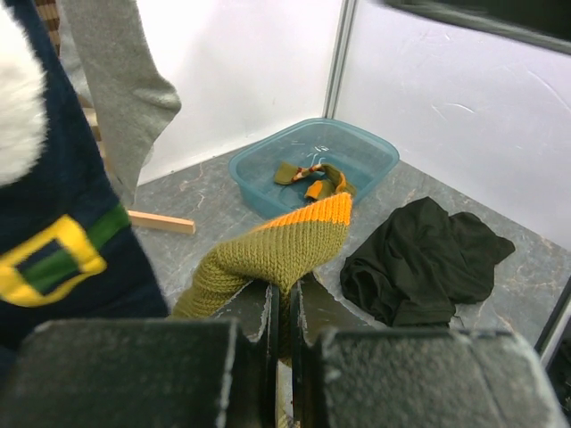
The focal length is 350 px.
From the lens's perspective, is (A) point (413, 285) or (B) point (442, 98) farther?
(B) point (442, 98)

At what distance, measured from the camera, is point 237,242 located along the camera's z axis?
10.8cm

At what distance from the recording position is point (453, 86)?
0.778m

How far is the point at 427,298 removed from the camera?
1.692 feet

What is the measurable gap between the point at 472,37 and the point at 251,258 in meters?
0.816

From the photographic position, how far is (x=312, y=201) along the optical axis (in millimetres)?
704

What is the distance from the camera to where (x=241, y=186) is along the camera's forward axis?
638 millimetres

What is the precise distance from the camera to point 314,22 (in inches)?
33.08

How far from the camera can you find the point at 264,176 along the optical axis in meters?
0.767

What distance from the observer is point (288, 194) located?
2.425 feet

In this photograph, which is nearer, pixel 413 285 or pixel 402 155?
pixel 413 285

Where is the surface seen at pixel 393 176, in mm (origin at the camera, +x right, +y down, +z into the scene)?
(247, -92, 838)

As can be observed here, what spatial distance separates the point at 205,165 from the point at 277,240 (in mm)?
720

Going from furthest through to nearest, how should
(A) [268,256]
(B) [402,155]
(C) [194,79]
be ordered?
(B) [402,155] > (C) [194,79] > (A) [268,256]

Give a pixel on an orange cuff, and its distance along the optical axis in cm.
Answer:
(332,209), 11.7 cm

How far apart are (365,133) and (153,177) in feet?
1.614

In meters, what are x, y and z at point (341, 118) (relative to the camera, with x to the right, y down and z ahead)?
(0.151, -0.292, 1.047)

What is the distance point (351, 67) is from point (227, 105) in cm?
38.0
